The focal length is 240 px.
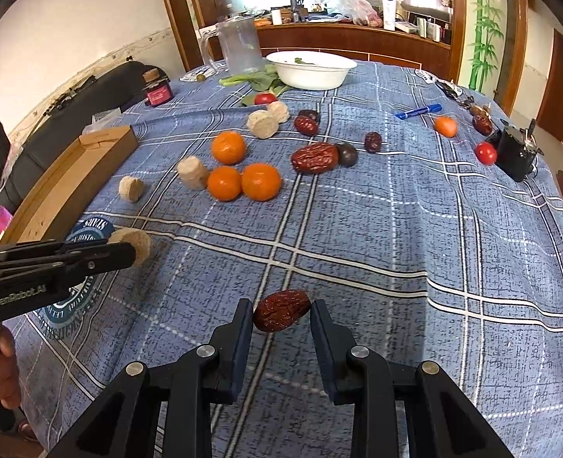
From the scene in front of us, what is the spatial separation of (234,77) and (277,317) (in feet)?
1.547

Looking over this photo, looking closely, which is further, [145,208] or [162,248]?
[145,208]

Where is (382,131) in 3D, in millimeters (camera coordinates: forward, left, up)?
(251, -120, 117)

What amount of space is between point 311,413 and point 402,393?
7.0cm

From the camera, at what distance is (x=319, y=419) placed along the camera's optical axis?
99mm

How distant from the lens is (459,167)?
20.3 centimetres

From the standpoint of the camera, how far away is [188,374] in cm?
5.9

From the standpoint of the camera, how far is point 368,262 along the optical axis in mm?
157

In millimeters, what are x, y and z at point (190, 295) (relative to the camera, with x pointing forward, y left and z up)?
(158, 65, -47)

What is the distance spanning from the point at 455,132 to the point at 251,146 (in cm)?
26.9

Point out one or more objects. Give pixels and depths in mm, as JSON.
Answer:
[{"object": "blue pen", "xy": [419, 112], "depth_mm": 284}, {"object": "red date", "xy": [282, 310], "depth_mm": 110}]

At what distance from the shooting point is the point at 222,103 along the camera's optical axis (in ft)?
1.116

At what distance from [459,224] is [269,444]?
0.702ft

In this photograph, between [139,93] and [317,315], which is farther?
[139,93]

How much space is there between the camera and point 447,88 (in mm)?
346

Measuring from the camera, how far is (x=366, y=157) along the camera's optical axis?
22.9 centimetres

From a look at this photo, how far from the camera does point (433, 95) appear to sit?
33.0cm
